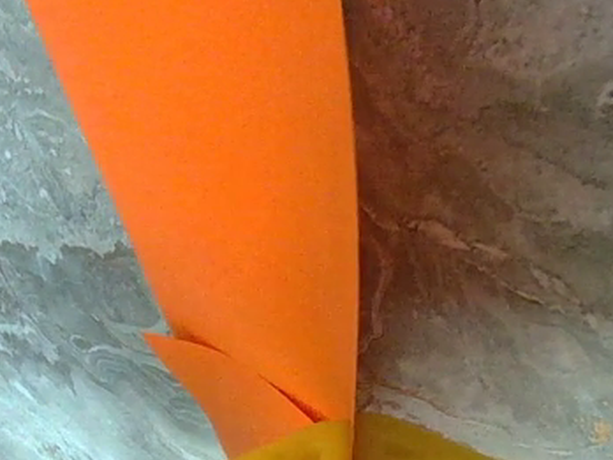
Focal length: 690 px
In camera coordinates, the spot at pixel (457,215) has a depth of 0.101 meters.
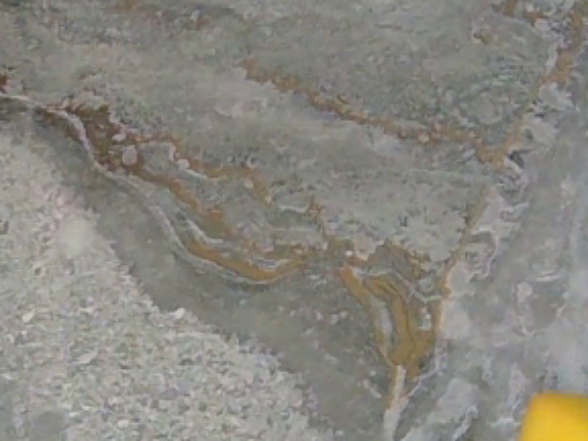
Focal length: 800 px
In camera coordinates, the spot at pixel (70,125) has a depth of 0.236 meters.
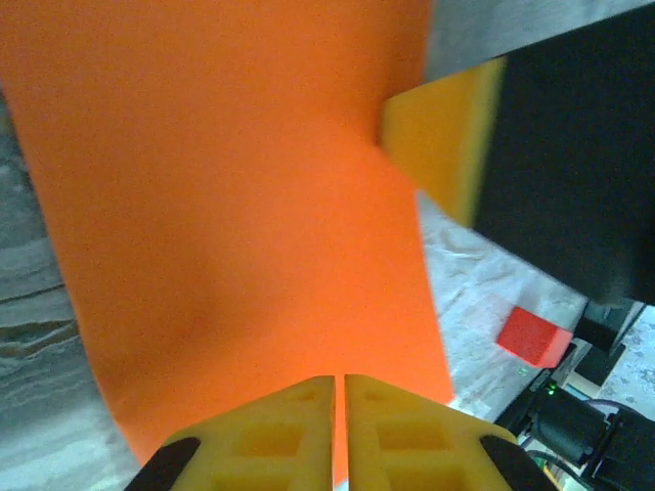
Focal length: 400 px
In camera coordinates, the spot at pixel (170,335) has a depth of 0.091 meters.
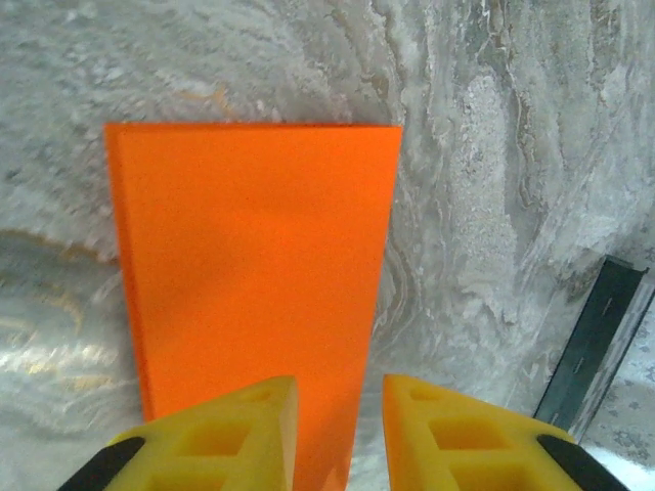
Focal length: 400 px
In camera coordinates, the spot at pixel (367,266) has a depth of 0.160 meters.
